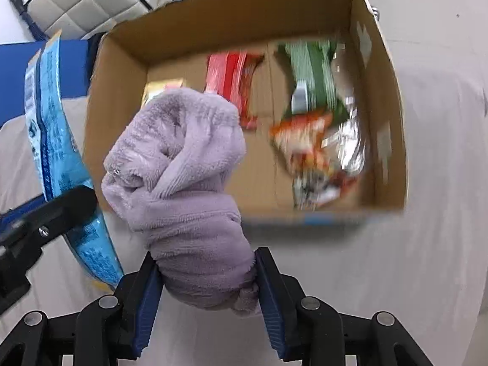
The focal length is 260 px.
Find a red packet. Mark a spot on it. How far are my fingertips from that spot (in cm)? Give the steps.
Where the fingertips would meet: pixel (212, 256), depth ≈ 12.9 cm
Red packet: pixel (232, 76), depth ≈ 29.1 cm
Forward = object depth - fingertip depth = 29.1 - 12.9 = 16.2 cm
Right of the fingertips ≈ 2.6 cm
Down from the fingertips ≈ -16.7 cm
Distance = sqrt(forward^2 + right^2 + down^2) = sqrt(16.2^2 + 2.6^2 + (-16.7)^2) = 23.4 cm
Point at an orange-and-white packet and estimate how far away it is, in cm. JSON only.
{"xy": [312, 153], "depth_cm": 23.4}
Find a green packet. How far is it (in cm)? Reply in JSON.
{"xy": [312, 76], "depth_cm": 23.1}
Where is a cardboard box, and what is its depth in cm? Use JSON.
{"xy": [390, 111], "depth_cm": 17.4}
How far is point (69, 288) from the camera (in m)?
0.404
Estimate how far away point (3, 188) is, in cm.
52.5
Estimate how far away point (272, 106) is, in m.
0.296
